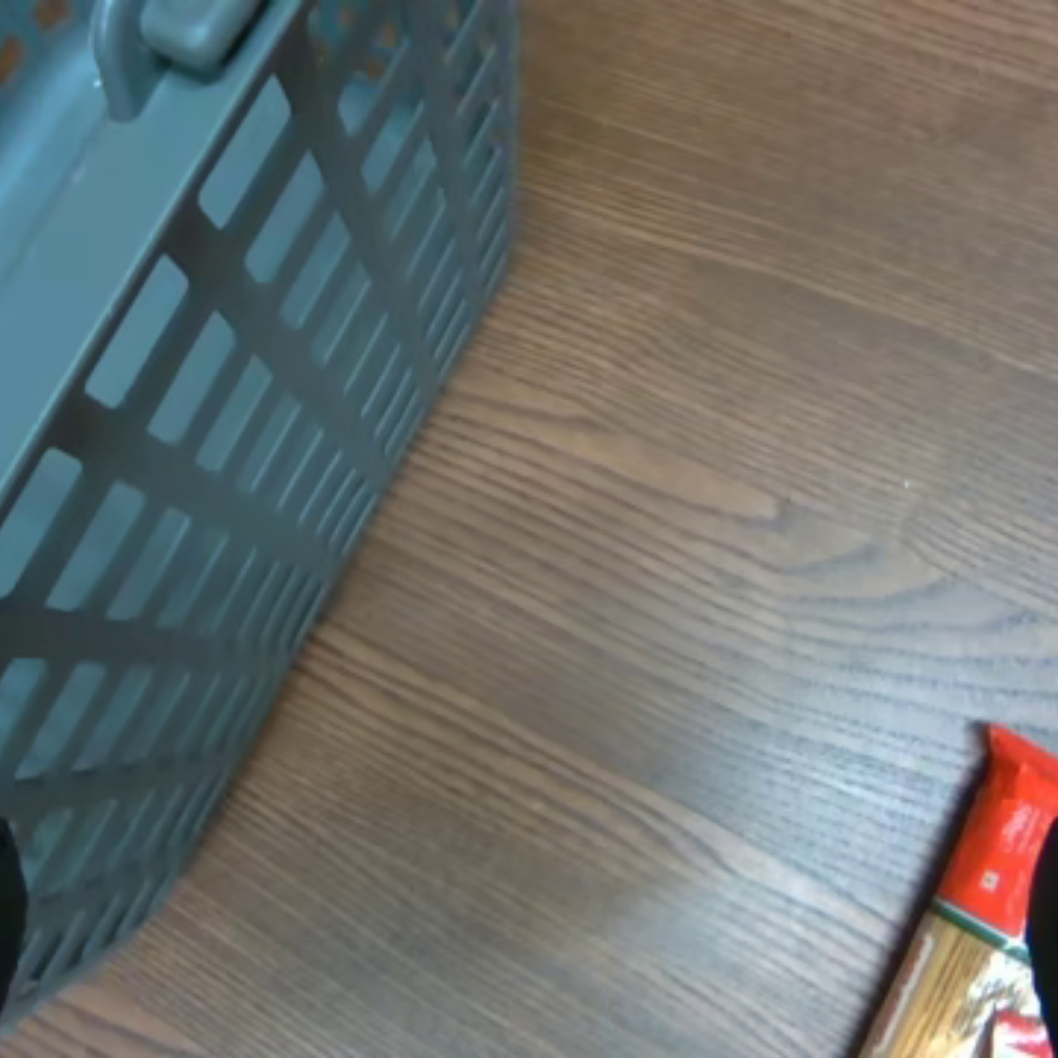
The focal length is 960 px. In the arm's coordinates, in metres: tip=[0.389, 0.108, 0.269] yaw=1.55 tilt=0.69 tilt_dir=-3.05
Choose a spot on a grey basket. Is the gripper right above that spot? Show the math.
Grey basket: pixel (33, 263)
Going straight down, the gripper lands at: (578, 786)
Offset right in the picture ≈ -0.059 m
Offset up in the picture ≈ 0.070 m
Picture right, in the arm's axes = (cos(yaw), sin(yaw)) = (cos(1.55), sin(1.55)) = (0.021, 1.000)
Picture up, in the arm's axes = (-sin(yaw), cos(yaw)) = (-1.000, 0.021)
Move = offset right * picture right + offset up * picture up = -0.059 * (0.021, 1.000) + 0.070 * (-1.000, 0.021) = (-0.071, -0.058) m
New position = tip + move = (0.389, 0.108) + (-0.071, -0.058) = (0.318, 0.050) m
Distance to move = sqrt((-0.071)^2 + (-0.058)^2) = 0.092 m
Lined up (within 0.02 m)? 0.092 >= 0.02, so no
